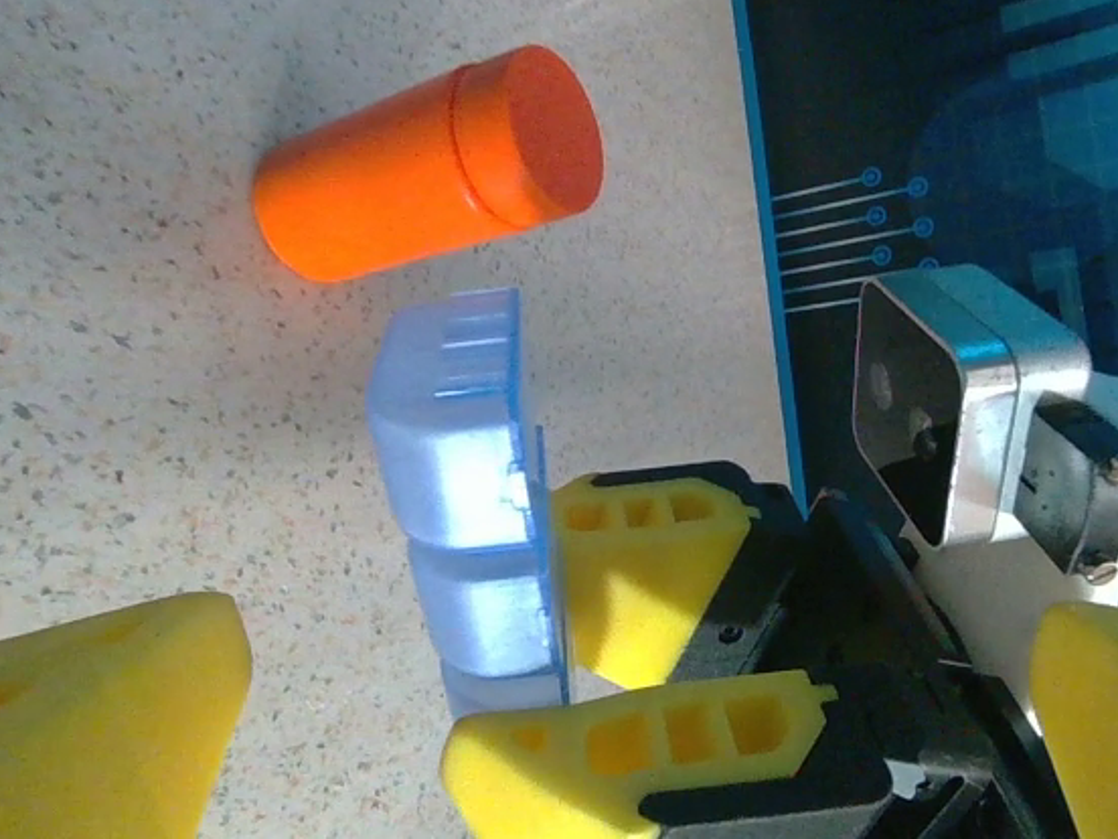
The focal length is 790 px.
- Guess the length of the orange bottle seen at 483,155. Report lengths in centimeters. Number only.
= 11.8
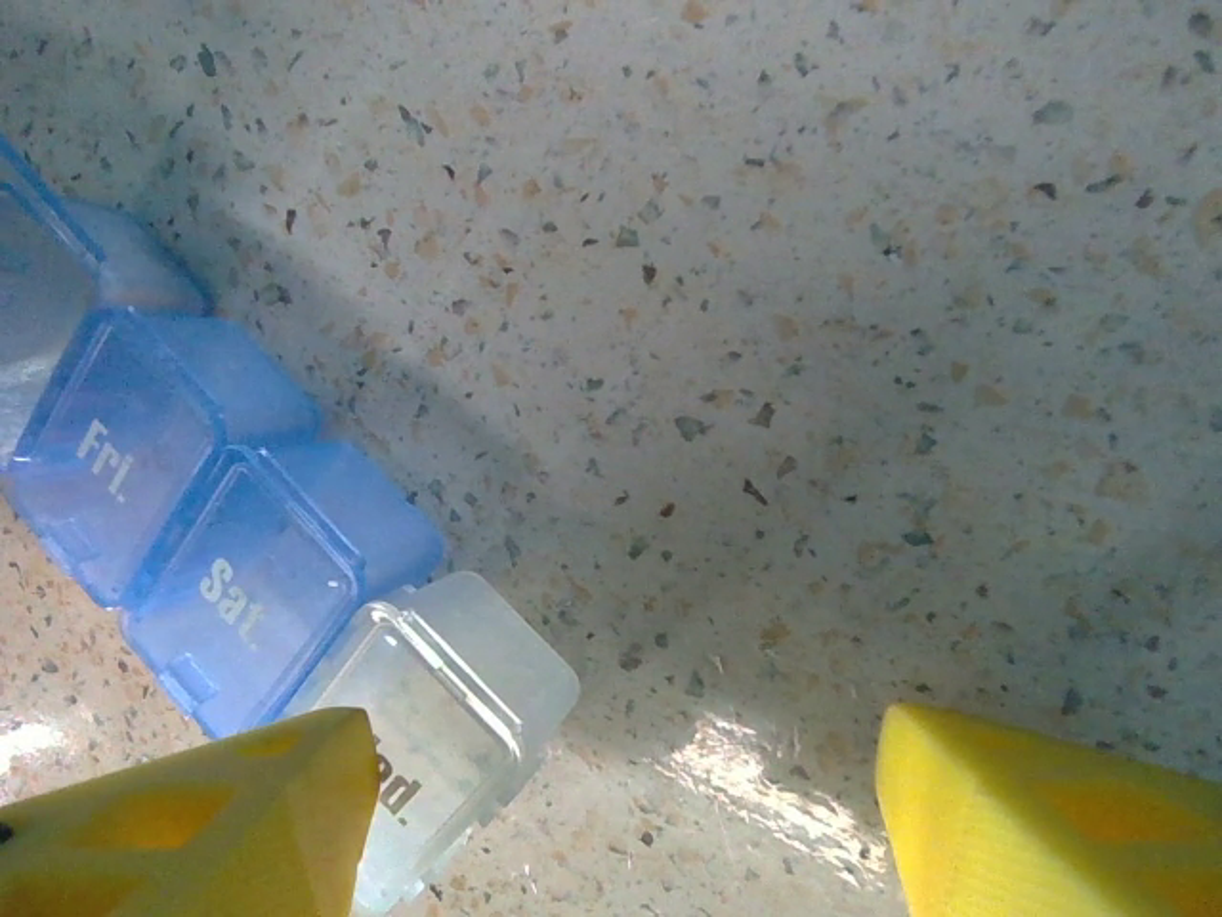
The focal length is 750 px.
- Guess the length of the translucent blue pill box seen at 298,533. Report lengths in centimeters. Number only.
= 4.3
